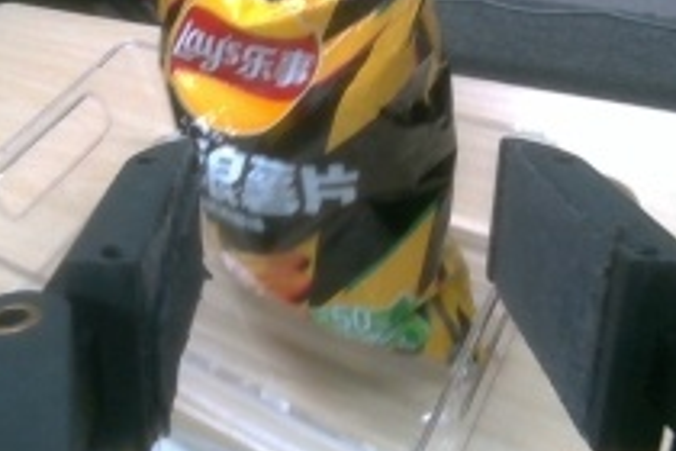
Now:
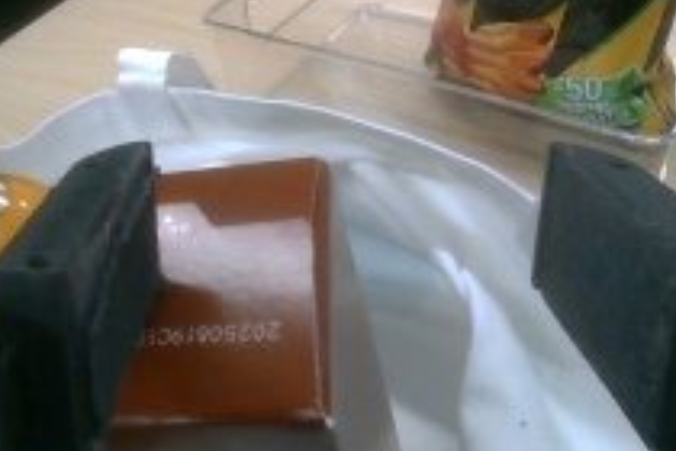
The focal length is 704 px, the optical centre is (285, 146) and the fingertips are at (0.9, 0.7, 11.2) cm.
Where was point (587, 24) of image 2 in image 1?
[344, 253]
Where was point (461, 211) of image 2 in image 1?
out of view
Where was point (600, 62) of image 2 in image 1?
[364, 294]
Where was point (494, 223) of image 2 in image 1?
out of view
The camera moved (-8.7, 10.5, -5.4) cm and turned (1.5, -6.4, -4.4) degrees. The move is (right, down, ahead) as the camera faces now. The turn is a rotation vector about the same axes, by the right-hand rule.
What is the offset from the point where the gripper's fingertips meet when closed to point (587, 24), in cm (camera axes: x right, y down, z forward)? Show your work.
Same point in image 1: (344, 253)
Lens distortion: small
With the camera's turn undone = (344, 253) rotated by (-1.5, 6.4, 4.4) degrees = (415, 281)
Parallax in y = 281 - 24 = 257 px
Pixels from centre = 281 - 146 = 135 px
Depth = (focal length * move down - pixels from centre * move ahead) / parallax = (704 * 10.5 - 135 * (-5.4)) / 257 = (7392 - (-729)) / 257 = 8121 / 257 = 31.6 cm
Right of the camera = (x - centre x) * depth / focal length = (587 - 285) * 31.6 / 704 = 13.6 cm
Down from the camera = (y - centre y) * depth / focal length = (24 - 146) * 31.6 / 704 = -5.5 cm
Offset = (right, down, depth) - fingertips = (13.6, -5.5, 31.6) - (0.9, 0.7, 11.2) = (12.7, -6.2, 20.4) cm
Between the fingers? no
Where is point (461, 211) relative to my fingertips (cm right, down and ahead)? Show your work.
Same point in image 1: out of view, so can't triangulate
Depth: about 24.5 cm
Right of the camera = (x - centre x) * depth / focal length = (461 - 285) * 24.5 / 704 = 6.1 cm
Down from the camera = (y - centre y) * depth / focal length = (211 - 146) * 24.5 / 704 = 2.3 cm
Offset = (right, down, depth) - fingertips = (6.1, 2.3, 24.5) - (0.9, 0.7, 11.2) = (5.2, 1.6, 13.3) cm
Between the fingers? no
